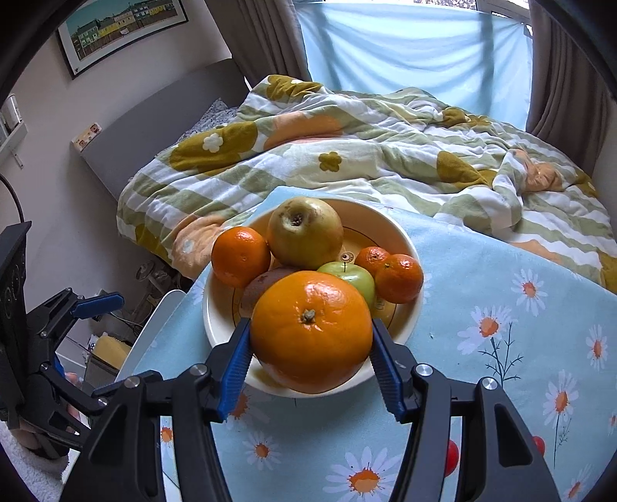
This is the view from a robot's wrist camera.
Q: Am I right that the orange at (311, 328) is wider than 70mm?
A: no
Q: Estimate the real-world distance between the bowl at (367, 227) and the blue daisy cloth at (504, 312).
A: 169mm
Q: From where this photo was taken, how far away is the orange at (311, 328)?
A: 89mm
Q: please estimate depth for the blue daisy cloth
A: 167mm
